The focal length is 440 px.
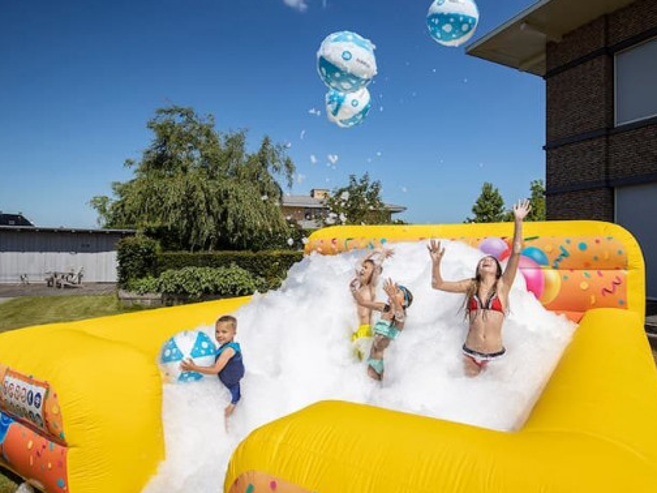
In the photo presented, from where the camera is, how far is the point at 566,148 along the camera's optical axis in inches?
470

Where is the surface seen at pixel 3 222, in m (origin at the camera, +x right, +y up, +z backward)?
(-21.78, 1.62, -29.30)

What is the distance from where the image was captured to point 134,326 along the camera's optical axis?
157 inches

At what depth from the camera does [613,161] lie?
35.1ft

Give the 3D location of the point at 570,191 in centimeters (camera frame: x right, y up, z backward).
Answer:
(645, 148, -1176)

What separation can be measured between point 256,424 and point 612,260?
148 inches

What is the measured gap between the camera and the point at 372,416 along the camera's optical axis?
1786 millimetres

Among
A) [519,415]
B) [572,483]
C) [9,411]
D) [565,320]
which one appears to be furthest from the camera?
[565,320]

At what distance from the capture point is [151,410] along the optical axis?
9.39ft

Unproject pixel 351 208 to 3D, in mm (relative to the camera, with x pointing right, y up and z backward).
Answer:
(1206, 2041, -23277)

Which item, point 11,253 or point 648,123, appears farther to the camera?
point 11,253

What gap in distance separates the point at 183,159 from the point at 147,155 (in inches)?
71.9

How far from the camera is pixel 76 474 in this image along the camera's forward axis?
2.63 metres

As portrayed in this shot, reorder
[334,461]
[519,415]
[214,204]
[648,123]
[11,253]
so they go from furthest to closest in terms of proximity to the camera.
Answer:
[11,253] > [214,204] > [648,123] > [519,415] > [334,461]

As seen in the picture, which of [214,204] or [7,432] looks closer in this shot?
[7,432]

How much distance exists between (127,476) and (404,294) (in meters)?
2.39

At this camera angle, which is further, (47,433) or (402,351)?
(402,351)

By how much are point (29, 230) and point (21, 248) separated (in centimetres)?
95

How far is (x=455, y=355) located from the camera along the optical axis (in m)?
3.47

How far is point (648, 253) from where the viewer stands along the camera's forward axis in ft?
32.7

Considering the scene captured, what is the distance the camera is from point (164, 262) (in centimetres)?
1409

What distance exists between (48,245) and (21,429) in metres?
20.6

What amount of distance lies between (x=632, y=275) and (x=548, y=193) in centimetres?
884
